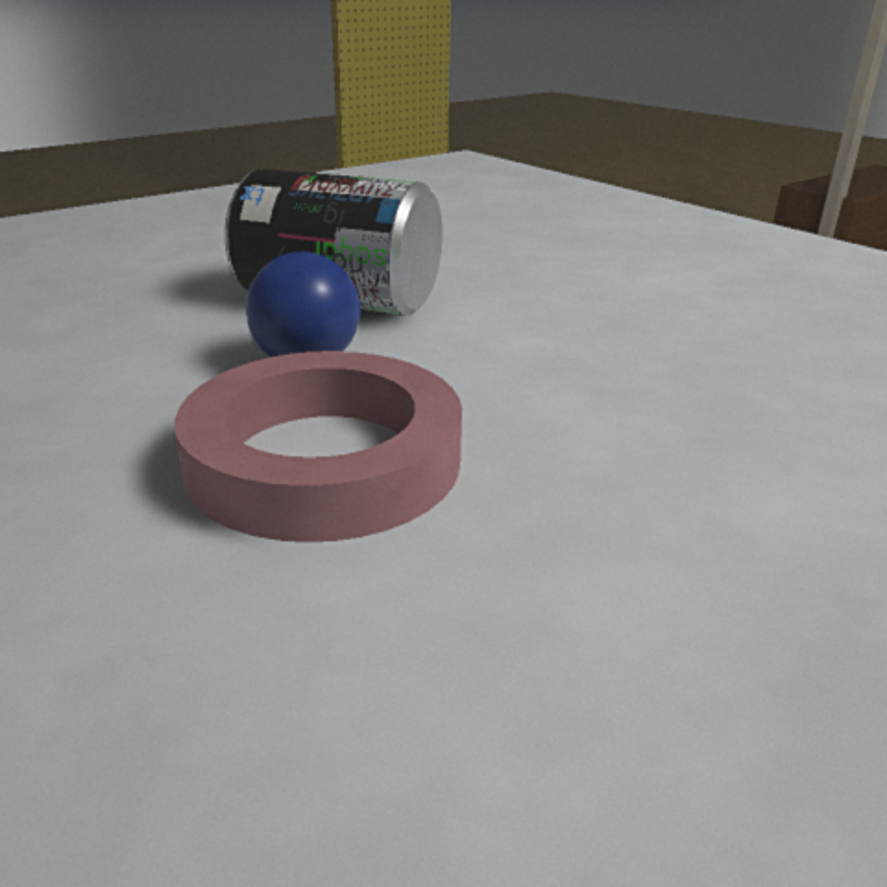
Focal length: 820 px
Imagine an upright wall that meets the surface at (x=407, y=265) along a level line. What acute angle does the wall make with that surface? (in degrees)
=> 0°.
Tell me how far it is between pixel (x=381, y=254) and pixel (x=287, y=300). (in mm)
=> 77 millimetres.
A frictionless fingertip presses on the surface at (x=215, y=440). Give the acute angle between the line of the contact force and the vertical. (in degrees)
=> 0°.
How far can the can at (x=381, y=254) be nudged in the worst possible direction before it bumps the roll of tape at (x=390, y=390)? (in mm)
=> 81 millimetres.
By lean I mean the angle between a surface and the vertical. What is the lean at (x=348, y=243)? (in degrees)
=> 18°.
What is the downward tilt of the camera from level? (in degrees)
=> 30°.
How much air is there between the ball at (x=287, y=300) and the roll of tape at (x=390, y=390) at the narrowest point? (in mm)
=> 14 millimetres.
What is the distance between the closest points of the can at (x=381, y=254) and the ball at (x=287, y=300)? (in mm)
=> 23 millimetres.
